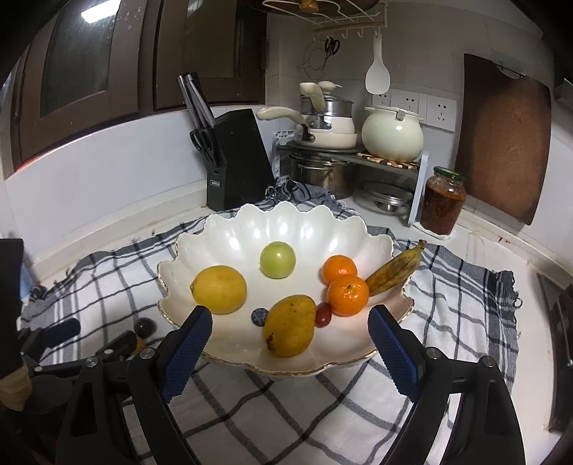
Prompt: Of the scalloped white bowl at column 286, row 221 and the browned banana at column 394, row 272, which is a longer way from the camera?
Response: the scalloped white bowl

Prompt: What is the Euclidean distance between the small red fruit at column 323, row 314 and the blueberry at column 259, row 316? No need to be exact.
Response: 69 mm

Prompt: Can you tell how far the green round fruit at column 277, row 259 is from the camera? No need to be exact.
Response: 280 mm

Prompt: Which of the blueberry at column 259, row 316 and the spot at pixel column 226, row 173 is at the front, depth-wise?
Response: the blueberry at column 259, row 316

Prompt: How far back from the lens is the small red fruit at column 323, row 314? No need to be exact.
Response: 224 mm

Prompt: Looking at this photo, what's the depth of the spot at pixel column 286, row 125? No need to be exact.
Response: 577 mm

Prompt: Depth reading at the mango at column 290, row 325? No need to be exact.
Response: 191 mm

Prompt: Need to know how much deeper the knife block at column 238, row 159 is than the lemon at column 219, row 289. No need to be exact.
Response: 226 mm

